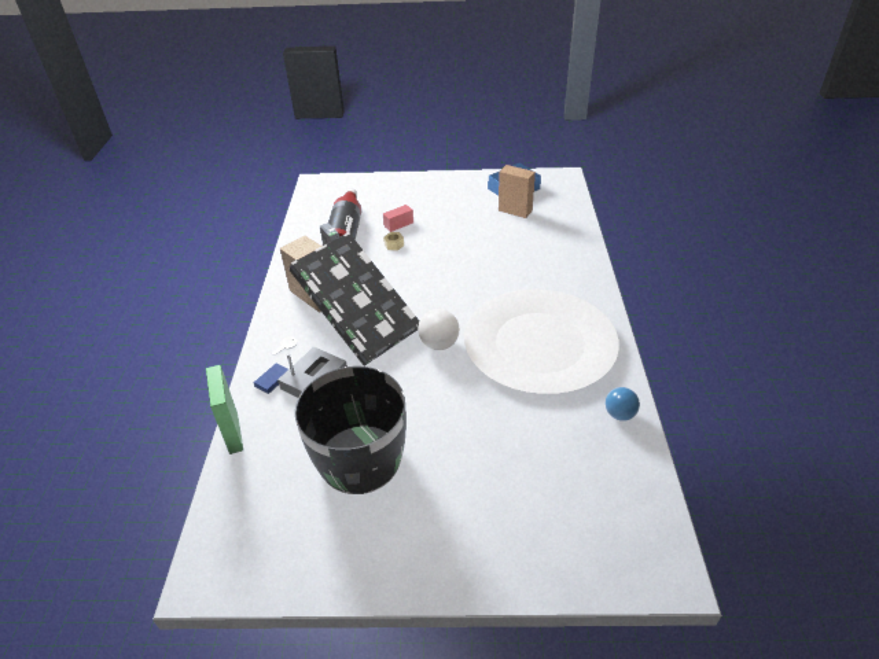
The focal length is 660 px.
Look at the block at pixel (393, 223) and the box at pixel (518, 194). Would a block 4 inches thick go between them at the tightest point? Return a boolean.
true

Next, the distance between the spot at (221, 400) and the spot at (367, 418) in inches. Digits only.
9

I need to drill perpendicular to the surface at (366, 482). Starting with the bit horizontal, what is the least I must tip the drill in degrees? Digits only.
11

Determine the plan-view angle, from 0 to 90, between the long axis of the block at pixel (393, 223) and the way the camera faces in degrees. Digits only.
57

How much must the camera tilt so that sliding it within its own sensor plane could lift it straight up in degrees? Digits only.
42

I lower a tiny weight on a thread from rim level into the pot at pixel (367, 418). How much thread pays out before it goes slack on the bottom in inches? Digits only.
5

